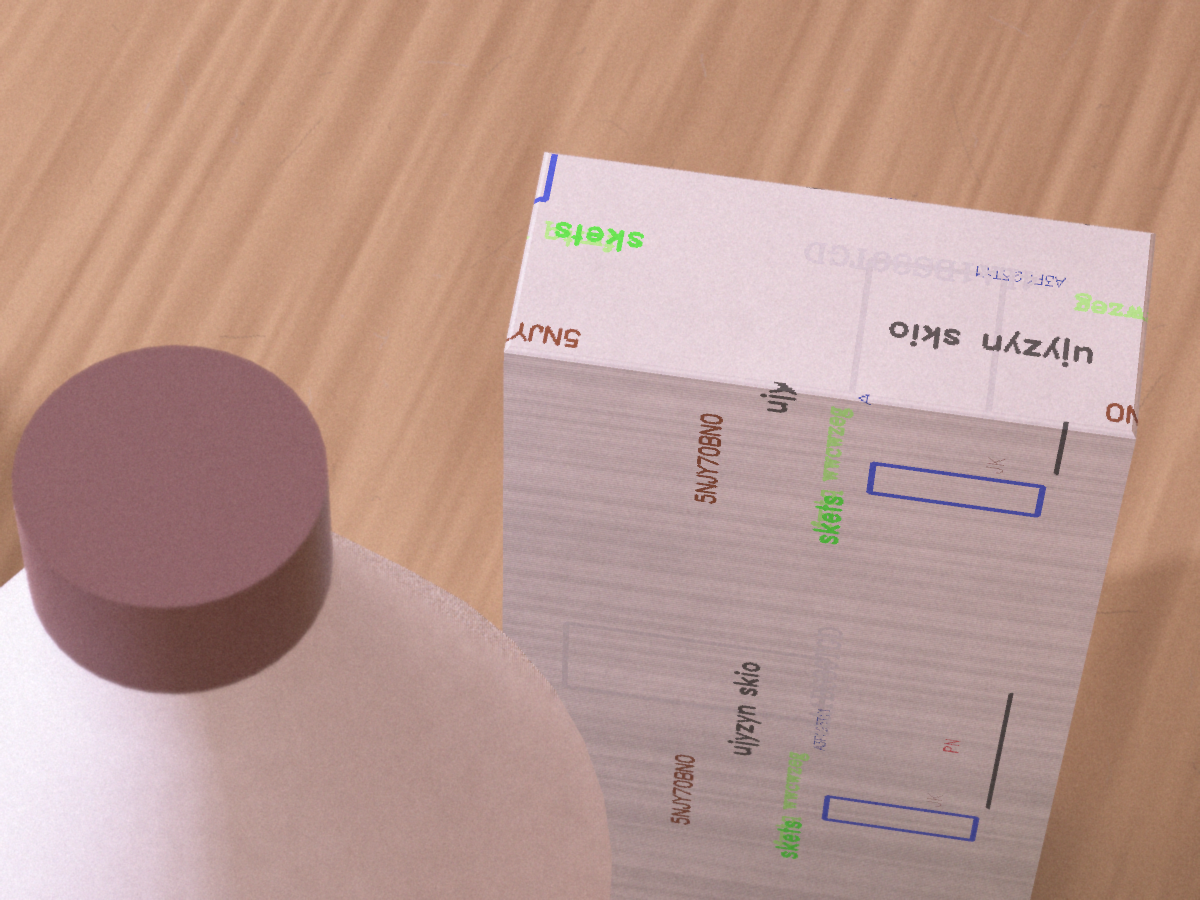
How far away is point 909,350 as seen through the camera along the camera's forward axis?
0.585m

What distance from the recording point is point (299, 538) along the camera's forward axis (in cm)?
39.0

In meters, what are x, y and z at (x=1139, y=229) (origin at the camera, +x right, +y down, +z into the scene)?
(0.105, -0.043, 0.803)

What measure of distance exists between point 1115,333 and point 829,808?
0.401ft

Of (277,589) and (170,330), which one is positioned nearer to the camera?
(277,589)

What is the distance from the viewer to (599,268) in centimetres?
59.2

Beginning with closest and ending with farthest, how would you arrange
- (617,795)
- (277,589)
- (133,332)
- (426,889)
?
1. (277,589)
2. (426,889)
3. (617,795)
4. (133,332)

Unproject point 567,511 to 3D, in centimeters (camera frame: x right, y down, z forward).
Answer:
(-0.5, 0.9, 61.5)

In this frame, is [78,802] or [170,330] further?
[170,330]

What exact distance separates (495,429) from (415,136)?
7.1cm

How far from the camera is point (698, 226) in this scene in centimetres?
59.6

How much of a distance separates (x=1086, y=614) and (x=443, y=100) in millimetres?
244

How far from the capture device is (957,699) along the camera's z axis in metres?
0.643

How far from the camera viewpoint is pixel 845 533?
60.9cm

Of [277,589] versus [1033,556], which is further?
[1033,556]

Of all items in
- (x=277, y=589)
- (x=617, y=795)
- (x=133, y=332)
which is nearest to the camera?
(x=277, y=589)

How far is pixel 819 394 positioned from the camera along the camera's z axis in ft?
1.906

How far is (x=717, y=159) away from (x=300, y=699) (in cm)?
41.3

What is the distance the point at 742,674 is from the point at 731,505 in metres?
0.047

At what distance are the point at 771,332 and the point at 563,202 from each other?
37 millimetres

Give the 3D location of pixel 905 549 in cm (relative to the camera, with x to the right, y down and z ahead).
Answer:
(4.5, 1.5, 61.0)

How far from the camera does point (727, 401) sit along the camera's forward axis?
586 millimetres

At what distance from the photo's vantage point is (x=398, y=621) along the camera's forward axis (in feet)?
1.407
